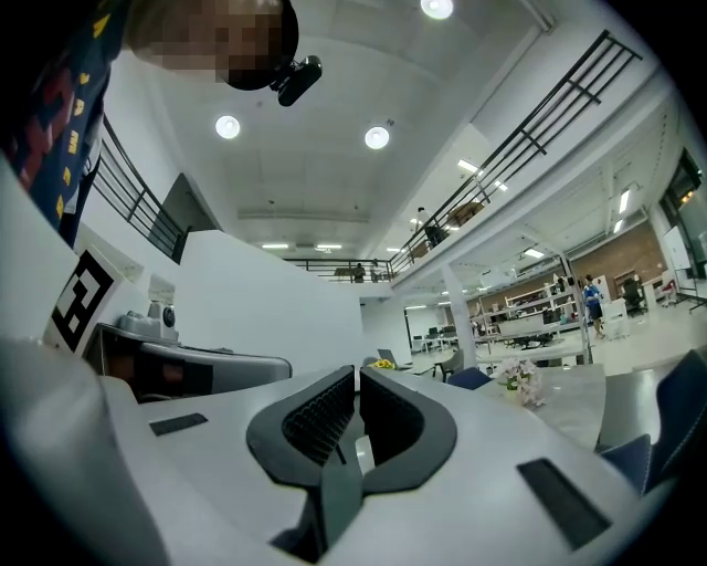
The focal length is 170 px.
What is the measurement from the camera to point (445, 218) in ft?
11.974

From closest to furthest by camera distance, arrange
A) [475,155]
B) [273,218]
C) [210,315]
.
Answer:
1. [210,315]
2. [475,155]
3. [273,218]

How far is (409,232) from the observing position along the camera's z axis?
7133mm

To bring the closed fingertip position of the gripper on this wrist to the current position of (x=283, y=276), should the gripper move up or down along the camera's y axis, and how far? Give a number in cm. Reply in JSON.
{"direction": "up", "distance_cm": 24.4}

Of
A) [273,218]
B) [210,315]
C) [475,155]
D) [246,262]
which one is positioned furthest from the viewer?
[273,218]

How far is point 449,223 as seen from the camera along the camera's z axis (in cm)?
350.2

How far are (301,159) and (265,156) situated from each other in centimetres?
106.3

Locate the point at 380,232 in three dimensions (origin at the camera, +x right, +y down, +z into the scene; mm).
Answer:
(1061, -2215, 6571)

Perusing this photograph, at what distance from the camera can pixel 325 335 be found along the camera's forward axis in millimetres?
2950

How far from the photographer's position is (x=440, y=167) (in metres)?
4.087

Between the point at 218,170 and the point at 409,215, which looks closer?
the point at 218,170

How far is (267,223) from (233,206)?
1.535 m

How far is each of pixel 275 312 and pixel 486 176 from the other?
4548mm

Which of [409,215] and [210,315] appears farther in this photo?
[409,215]

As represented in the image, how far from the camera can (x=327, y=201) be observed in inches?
228.25

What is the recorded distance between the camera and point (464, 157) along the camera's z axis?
3.651m

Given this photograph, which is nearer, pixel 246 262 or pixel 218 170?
pixel 246 262

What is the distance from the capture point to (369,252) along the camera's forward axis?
7903mm

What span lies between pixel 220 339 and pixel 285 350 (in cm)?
114.9

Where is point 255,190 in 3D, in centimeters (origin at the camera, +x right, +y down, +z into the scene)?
(-344.4, -336.6, 485.7)

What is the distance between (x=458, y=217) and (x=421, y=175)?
1.691 m

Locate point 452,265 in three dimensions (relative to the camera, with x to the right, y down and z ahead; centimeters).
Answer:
(215.9, -46.8, 336.5)

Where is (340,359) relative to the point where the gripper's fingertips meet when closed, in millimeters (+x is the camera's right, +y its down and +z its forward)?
(-244, 1284, 2814)

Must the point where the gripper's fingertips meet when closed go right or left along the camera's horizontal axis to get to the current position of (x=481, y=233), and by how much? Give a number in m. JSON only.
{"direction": "right", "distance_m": 2.202}

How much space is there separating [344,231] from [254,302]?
5535mm

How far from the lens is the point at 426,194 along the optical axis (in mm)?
5084

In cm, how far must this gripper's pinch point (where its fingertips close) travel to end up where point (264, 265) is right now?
334.0
